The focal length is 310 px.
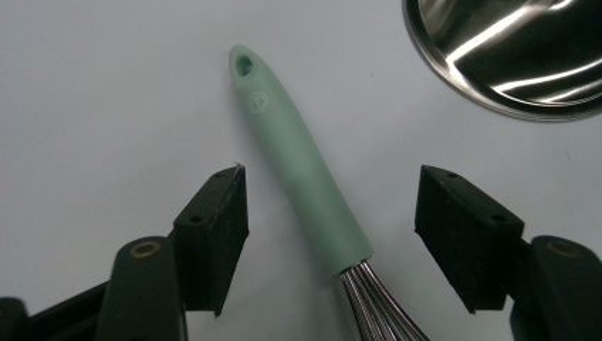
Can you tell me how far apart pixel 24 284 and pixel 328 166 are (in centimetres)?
15.3

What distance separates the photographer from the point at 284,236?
149 mm

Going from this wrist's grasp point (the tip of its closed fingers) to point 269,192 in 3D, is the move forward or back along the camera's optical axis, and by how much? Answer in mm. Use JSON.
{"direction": "forward", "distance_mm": 42}

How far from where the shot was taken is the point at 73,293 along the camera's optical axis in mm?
141

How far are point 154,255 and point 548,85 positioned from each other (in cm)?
20.9

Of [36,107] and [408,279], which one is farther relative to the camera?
[36,107]

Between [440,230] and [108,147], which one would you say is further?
[108,147]

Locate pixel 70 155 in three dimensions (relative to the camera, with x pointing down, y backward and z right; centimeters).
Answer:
(-0.8, -16.0, -12.1)

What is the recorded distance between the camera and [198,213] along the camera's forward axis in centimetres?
7.3

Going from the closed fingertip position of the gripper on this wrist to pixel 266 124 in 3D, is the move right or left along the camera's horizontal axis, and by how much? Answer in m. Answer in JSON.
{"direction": "left", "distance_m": 0.026}

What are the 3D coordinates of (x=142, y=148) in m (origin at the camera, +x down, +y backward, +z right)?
(-0.012, -0.161, -0.083)

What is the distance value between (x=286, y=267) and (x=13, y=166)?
14.9cm

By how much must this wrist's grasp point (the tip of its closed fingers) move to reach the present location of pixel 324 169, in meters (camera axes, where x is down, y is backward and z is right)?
(-0.008, -0.021, 0.001)

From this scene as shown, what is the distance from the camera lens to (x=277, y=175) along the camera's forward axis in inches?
5.59

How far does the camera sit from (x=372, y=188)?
15.7 centimetres

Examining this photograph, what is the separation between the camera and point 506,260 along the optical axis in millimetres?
69

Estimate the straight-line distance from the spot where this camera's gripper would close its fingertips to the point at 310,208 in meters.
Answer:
0.019

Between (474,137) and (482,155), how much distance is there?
0.011m

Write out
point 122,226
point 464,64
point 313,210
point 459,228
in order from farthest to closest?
point 464,64, point 122,226, point 313,210, point 459,228

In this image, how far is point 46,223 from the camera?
5.89 inches

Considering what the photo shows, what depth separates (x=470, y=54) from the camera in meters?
0.175

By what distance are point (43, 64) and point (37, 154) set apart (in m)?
0.055

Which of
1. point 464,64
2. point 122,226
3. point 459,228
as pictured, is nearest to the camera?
point 459,228

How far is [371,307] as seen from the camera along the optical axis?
0.395 ft

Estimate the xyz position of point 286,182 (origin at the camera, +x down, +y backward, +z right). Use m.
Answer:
(0.005, -0.138, -0.007)

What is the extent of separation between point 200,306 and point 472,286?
0.214ft
